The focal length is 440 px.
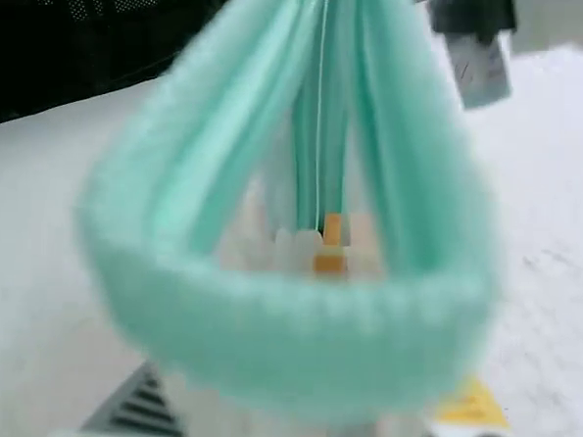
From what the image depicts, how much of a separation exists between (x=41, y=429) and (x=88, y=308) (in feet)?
0.243

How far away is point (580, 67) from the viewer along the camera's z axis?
44.5 cm

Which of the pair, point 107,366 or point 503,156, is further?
point 503,156

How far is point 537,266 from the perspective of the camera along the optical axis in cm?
28.6

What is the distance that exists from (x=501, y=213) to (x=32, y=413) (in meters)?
0.322

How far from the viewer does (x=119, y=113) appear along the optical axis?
43.6 centimetres

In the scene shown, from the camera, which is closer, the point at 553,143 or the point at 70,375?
the point at 70,375

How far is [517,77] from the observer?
0.438 meters

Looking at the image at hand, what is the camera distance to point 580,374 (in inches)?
9.30

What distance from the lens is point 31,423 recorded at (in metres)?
0.238

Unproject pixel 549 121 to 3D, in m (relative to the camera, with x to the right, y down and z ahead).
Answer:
(0.225, -0.084, 0.386)

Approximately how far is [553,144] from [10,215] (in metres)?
0.439

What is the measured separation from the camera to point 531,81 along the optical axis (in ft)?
1.413

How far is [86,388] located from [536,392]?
0.805 feet

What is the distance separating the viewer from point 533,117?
393 millimetres

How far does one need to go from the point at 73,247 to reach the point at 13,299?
5.0cm

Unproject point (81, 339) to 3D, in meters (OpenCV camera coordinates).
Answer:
(-0.127, 0.073, 0.270)

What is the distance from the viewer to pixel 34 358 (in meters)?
0.264

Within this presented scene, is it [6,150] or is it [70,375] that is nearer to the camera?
[70,375]

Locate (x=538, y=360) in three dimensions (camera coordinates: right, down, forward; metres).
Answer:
(0.138, 0.079, 0.244)

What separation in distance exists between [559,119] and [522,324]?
0.222 metres
